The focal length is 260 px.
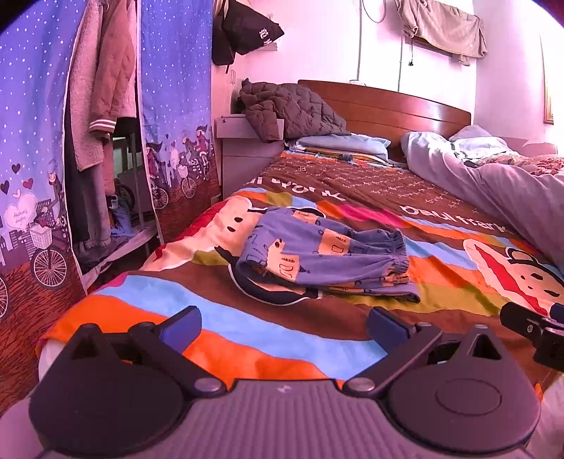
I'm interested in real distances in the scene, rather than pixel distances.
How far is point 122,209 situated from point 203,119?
553mm

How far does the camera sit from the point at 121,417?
40mm

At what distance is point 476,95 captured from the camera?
5.071 ft

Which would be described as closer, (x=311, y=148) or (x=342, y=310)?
(x=342, y=310)

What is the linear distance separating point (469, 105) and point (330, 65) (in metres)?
1.278

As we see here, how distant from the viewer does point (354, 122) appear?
5.884 feet

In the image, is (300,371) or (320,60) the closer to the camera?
(300,371)

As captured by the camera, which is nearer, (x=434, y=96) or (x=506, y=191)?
(x=506, y=191)

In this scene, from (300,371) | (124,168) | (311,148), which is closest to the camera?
(300,371)

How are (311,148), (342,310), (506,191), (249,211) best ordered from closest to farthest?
(342,310) → (249,211) → (506,191) → (311,148)

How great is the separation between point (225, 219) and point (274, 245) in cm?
12.8

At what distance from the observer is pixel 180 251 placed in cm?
30.6

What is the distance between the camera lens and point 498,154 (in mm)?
1098

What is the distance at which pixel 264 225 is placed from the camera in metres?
0.354

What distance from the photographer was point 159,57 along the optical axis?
742 millimetres

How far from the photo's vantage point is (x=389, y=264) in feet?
0.946

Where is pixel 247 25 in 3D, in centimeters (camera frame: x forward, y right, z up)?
(105.6, -20.4, 120.6)

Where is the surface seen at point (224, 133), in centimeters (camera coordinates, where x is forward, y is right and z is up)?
(149.6, -37.5, 69.0)

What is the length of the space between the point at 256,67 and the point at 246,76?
11.5 centimetres

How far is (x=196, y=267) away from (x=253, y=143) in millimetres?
1412

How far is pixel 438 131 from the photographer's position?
67.82 inches

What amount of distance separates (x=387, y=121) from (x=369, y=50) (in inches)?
25.36

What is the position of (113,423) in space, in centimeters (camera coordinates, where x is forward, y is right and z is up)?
(3.8, -3.7, -3.9)
